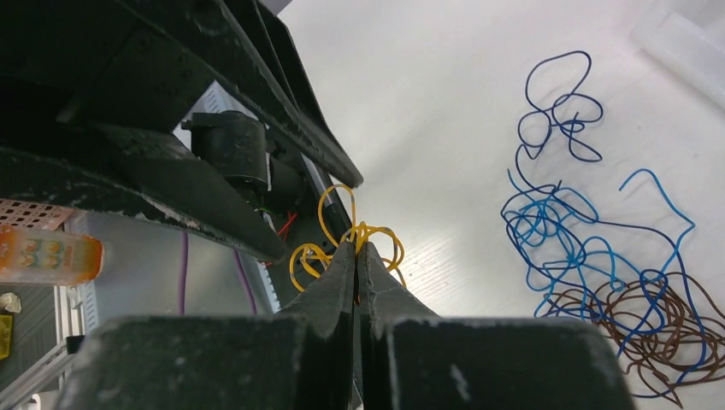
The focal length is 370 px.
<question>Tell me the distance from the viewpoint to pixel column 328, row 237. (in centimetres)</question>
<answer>41.8 centimetres.</answer>
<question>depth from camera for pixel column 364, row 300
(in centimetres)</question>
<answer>8.7 centimetres.</answer>
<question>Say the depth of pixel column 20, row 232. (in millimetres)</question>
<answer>527 millimetres.</answer>
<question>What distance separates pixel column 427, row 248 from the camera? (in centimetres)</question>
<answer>36.8 centimetres.</answer>
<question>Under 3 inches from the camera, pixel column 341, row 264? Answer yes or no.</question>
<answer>No.</answer>
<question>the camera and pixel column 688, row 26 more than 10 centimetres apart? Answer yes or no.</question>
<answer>Yes.</answer>
